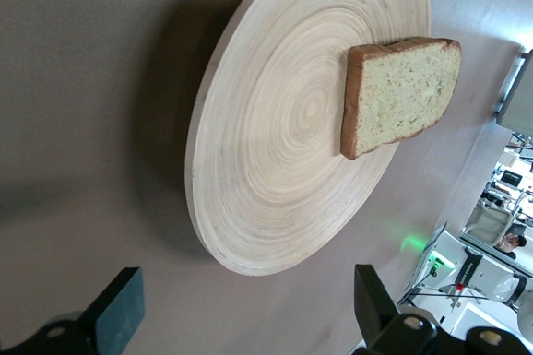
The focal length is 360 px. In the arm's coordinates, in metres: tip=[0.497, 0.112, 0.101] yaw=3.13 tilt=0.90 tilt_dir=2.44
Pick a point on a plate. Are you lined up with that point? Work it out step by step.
Plate: pixel (279, 143)
Spot straight below the gripper: (137, 167)
Error right in the picture ≈ 0.118 m
Error up in the picture ≈ -0.037 m (measured parallel to the ground, though from here the point appears above the landing spot)
Picture right, in the arm's axes = (cos(yaw), sin(yaw)) = (cos(3.13), sin(3.13)) = (-1.000, 0.012)
Picture up, in the arm's axes = (-sin(yaw), cos(yaw)) = (-0.012, -1.000)
Move = error right × picture right + error up × picture up = 0.118 × (-1.000, 0.012) + (-0.037) × (-0.012, -1.000) = (-0.118, 0.038) m
Target = tip + move = (0.497, 0.112) + (-0.118, 0.038) = (0.379, 0.150) m
Distance to move = √((-0.118)² + 0.038²) = 0.124 m
Lined up (within 0.02 m)? 0.124 ≥ 0.02, so no
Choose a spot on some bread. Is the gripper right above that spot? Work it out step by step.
Bread: pixel (401, 95)
Spot straight below the gripper: (137, 167)
Error right in the picture ≈ 0.255 m
Error up in the picture ≈ -0.029 m (measured parallel to the ground, though from here the point appears above the landing spot)
Picture right, in the arm's axes = (cos(yaw), sin(yaw)) = (cos(3.13), sin(3.13)) = (-1.000, 0.012)
Picture up, in the arm's axes = (-sin(yaw), cos(yaw)) = (-0.012, -1.000)
Move = error right × picture right + error up × picture up = 0.255 × (-1.000, 0.012) + (-0.029) × (-0.012, -1.000) = (-0.255, 0.032) m
Target = tip + move = (0.497, 0.112) + (-0.255, 0.032) = (0.242, 0.144) m
Distance to move = √((-0.255)² + 0.032²) = 0.257 m
Lined up (within 0.02 m)? 0.257 ≥ 0.02, so no
